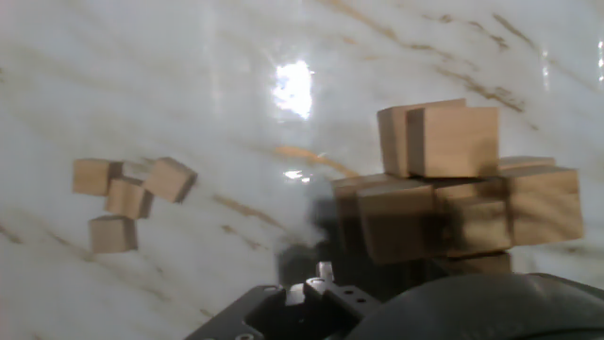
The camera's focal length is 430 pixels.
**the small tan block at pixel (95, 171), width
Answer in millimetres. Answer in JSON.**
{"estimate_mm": 34}

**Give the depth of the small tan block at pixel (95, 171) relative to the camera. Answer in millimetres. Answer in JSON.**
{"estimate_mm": 367}

